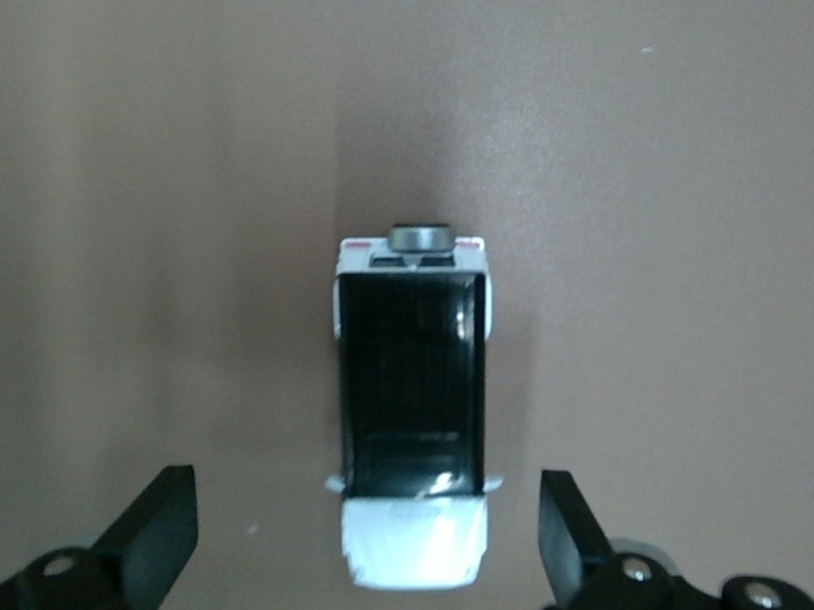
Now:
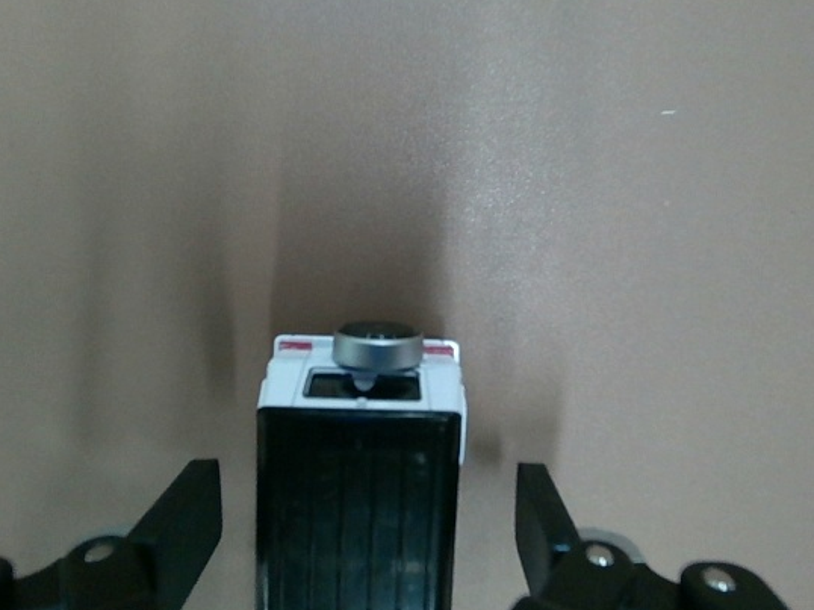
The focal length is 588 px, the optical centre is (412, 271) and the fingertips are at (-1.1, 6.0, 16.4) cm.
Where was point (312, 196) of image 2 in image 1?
[363, 133]
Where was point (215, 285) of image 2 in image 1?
[288, 213]
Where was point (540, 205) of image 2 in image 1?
[545, 131]
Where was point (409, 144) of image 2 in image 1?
[437, 88]
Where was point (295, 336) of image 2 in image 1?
[357, 239]
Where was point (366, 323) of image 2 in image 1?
[411, 223]
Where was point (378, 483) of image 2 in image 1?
[427, 324]
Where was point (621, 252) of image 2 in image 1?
[613, 166]
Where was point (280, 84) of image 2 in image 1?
[334, 46]
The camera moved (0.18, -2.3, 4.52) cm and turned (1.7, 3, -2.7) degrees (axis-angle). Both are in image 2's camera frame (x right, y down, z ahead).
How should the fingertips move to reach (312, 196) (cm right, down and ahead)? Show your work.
In image 1: (363, 133)
Lens distortion: small
Corrected for the turn = (363, 133) rotated by (-1.7, -3, 2.7) degrees = (338, 148)
Parallax in y = 148 - 196 = -48 px
Pixels from centre = 148 - 271 = -123 px
Depth = (focal length * move down - pixels from centre * move ahead) / parallax = (588 * (-2.3) - (-123) * 4.52) / (-48) = (-1352.4 - (-555.96)) / (-48) = -796.44 / (-48) = 16.6 cm
Right of the camera = (x - centre x) * depth / focal length = (312 - 412) * 16.6 / 588 = -2.8 cm
Down from the camera = (y - centre y) * depth / focal length = (196 - 271) * 16.6 / 588 = -2.1 cm
Offset = (right, down, depth) - fingertips = (-2.8, -2.1, 16.6) - (-1.1, 6.0, 16.4) = (-1.7, -8.1, 0.2) cm
Would closing now pinch that exact spot? no
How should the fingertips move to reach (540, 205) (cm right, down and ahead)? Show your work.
In image 1: (545, 131)
Lens distortion: small
Corrected for the turn = (545, 131) rotated by (-1.7, -3, 2.7) degrees = (518, 156)
Parallax in y = 156 - 205 = -49 px
Pixels from centre = 156 - 271 = -115 px
Depth = (focal length * move down - pixels from centre * move ahead) / parallax = (588 * (-2.3) - (-115) * 4.52) / (-49) = (-1352.4 - (-519.8)) / (-49) = -832.6 / (-49) = 17.0 cm
Right of the camera = (x - centre x) * depth / focal length = (540 - 412) * 17.0 / 588 = 3.7 cm
Down from the camera = (y - centre y) * depth / focal length = (205 - 271) * 17.0 / 588 = -1.9 cm
Offset = (right, down, depth) - fingertips = (3.7, -1.9, 17.0) - (-1.1, 6.0, 16.4) = (4.8, -7.9, 0.6) cm
Would closing now pinch that exact spot? no
